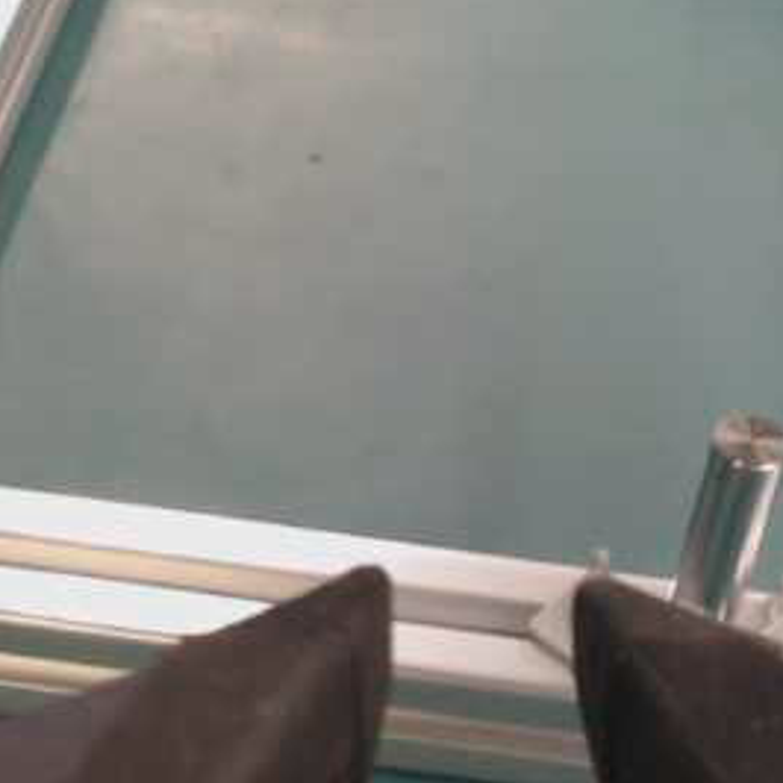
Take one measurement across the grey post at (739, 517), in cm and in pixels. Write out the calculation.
Physical span ≈ 1.2 cm
Edge pixels: (696, 503), (765, 526)
Apparent span = √((765 - 696)² + (526 - 503)²) = 73 px
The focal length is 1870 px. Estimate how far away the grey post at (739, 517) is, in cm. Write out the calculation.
Distance from the camera = focal length × physical span / apparent span = 1870 × 1.2 / 73 = 30.7 cm
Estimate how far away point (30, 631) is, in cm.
32.3
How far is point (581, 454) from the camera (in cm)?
39.5
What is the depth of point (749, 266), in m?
0.44
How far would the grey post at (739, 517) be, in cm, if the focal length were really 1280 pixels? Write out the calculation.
Distance from the camera = focal length × physical span / apparent span = 1280 × 1.2 / 73 = 21.0 cm
